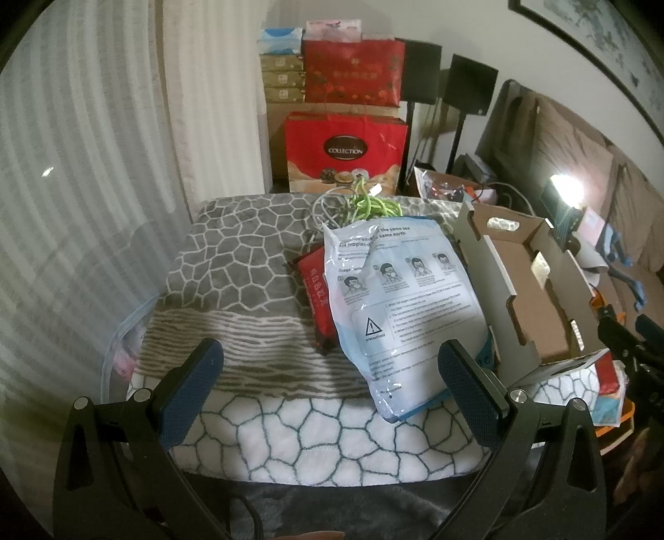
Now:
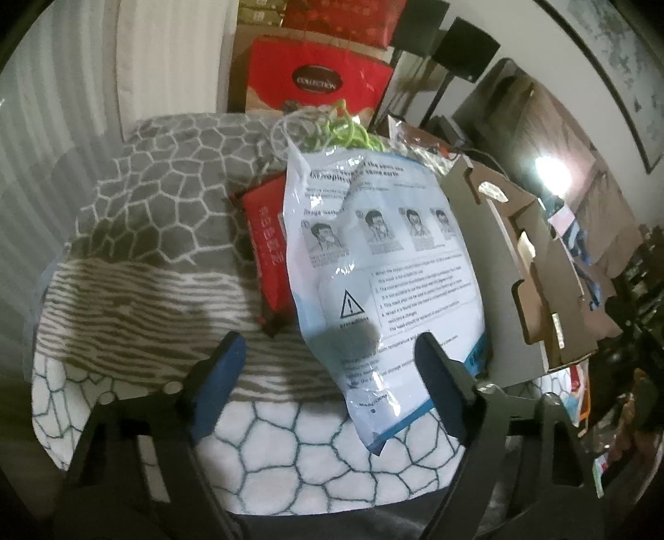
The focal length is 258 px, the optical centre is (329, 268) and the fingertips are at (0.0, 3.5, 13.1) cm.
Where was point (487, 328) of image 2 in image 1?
[490, 338]
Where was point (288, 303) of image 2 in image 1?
[333, 329]
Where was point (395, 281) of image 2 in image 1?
[403, 309]
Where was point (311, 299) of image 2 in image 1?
[347, 325]
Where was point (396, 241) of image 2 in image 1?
[403, 282]
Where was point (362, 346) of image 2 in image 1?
[381, 353]
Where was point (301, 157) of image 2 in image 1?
[332, 234]
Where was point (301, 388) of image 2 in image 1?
[344, 389]
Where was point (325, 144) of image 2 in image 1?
[353, 215]
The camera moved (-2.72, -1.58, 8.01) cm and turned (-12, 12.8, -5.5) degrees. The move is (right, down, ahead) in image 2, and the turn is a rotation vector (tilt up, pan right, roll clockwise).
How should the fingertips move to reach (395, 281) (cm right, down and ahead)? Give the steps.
Match in image 1: (403, 309)
Lens distortion: small
With the camera's turn undone = (403, 309) rotated by (12, -12.8, 5.5) degrees = (341, 258)
Disparity in x = 341 − 395 = -54 px
Pixels from centre = 341 − 329 = 12 px
Depth = (focal length × move right − pixels from centre × move ahead) ÷ disparity = (258 × (-2.72) − 12 × 8.01) ÷ (-54) = (-701.76 − 96.12) ÷ (-54) = -797.88 ÷ (-54) = 14.8 cm
Right of the camera = (x − centre x) × depth ÷ focal length = (395 − 329) × 14.8 ÷ 258 = 3.8 cm
Down from the camera = (y − centre y) × depth ÷ focal length = (281 − 268) × 14.8 ÷ 258 = 0.7 cm
Offset = (right, down, depth) − fingertips = (3.8, 0.7, 14.8) − (0.0, 3.5, 13.1) = (3.8, -2.8, 1.7) cm
If I closed now, would that point be between the fingertips? no
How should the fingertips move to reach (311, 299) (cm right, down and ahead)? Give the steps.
Match in image 1: (347, 325)
Lens distortion: small
With the camera's turn undone = (347, 325) rotated by (12, -12.8, 5.5) degrees = (286, 269)
Disparity in y = 269 − 299 = -30 px
Pixels from centre = 269 − 268 = 1 px
Depth = (focal length × move down − pixels from centre × move ahead) ÷ disparity = (258 × (-1.58) − 1 × 8.01) ÷ (-30) = (-407.64 − 8.01) ÷ (-30) = -415.65 ÷ (-30) = 13.9 cm
Right of the camera = (x − centre x) × depth ÷ focal length = (311 − 329) × 13.9 ÷ 258 = -1.0 cm
Down from the camera = (y − centre y) × depth ÷ focal length = (299 − 268) × 13.9 ÷ 258 = 1.7 cm
Offset = (right, down, depth) − fingertips = (-1.0, 1.7, 13.9) − (0.0, 3.5, 13.1) = (-1.0, -1.8, 0.8) cm
If I closed now, would that point be between the fingertips? maybe
